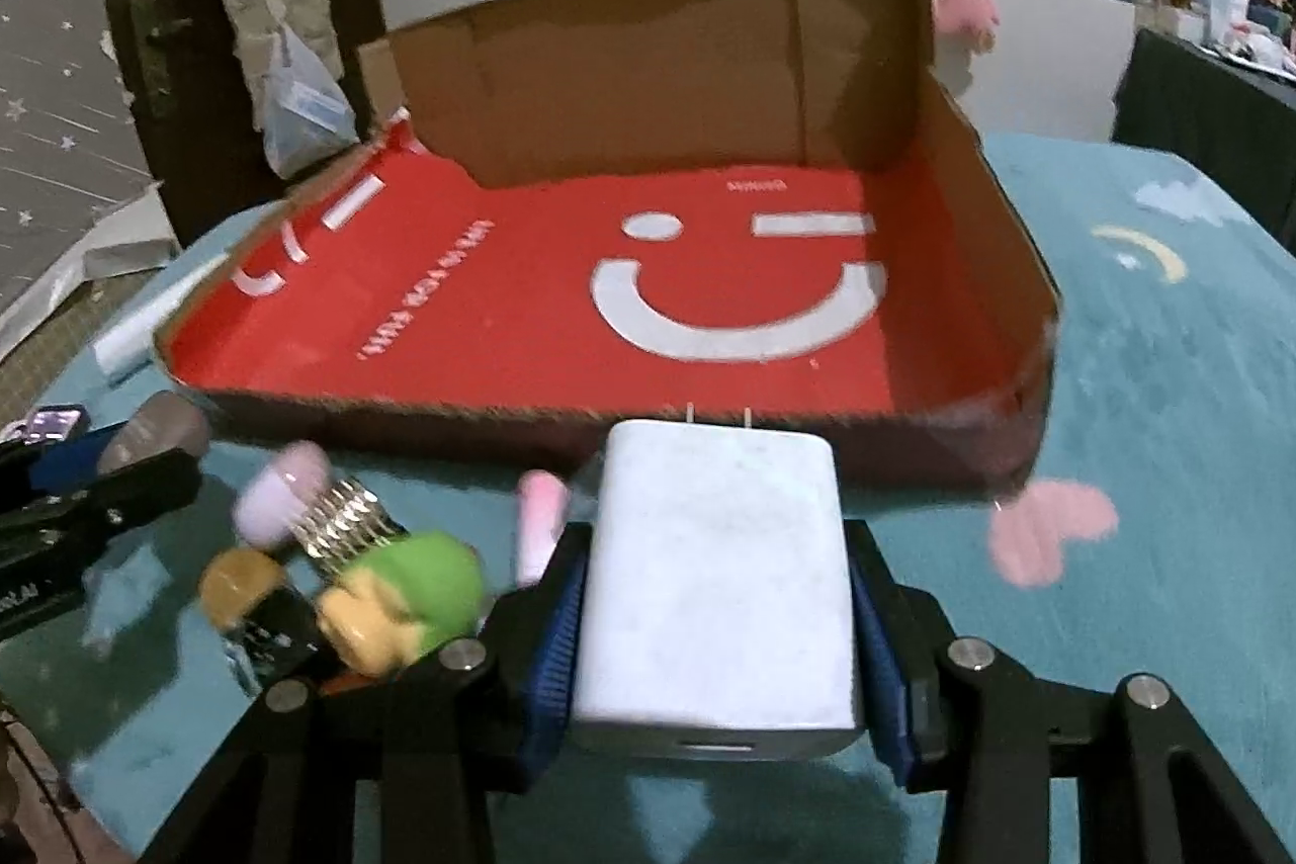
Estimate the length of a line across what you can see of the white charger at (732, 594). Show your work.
True size ≈ 4.3 cm
Endpoints: (585, 582), (852, 604)
Size in pixels = sqrt((852 - 585)^2 + (604 - 582)^2) = 268 px
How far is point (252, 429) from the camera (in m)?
0.225
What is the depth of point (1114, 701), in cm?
6.4
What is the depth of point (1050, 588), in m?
0.152
